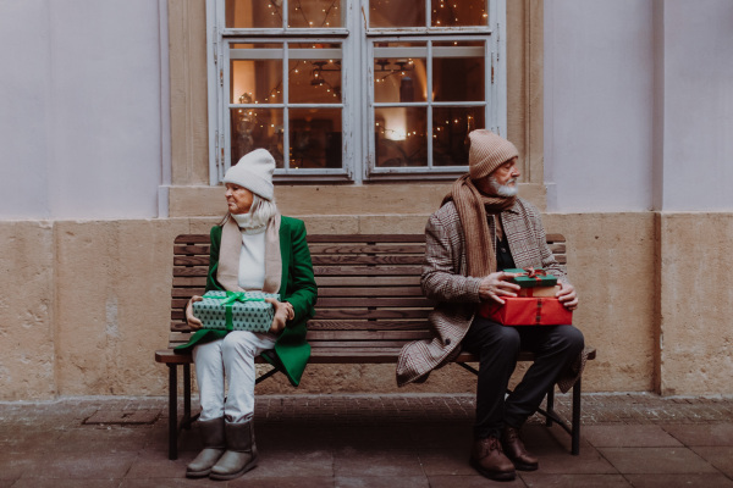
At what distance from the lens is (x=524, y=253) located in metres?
4.63

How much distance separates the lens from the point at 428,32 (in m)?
5.88

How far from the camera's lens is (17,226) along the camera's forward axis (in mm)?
5621

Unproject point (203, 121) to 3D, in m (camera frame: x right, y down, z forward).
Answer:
(-1.13, -0.85, 5.84)

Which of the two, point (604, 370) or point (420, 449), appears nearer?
point (420, 449)

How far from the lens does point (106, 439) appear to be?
485 centimetres

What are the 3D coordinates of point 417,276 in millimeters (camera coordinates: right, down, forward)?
(303, 194, 5047)

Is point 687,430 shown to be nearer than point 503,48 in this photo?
Yes

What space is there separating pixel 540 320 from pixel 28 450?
287 centimetres

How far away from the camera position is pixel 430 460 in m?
4.46

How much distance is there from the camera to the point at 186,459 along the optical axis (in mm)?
4488

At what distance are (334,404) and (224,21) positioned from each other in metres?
2.74

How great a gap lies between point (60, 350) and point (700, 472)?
13.4 ft

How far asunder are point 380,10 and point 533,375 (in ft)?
9.49

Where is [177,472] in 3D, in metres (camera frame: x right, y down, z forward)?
(-0.96, 1.16, 4.27)

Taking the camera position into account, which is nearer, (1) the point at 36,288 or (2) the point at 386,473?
(2) the point at 386,473

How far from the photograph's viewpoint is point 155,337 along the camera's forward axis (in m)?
5.77

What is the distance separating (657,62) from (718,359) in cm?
209

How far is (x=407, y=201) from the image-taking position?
19.2 ft

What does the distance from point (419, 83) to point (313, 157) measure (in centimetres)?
92

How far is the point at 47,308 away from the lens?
222 inches
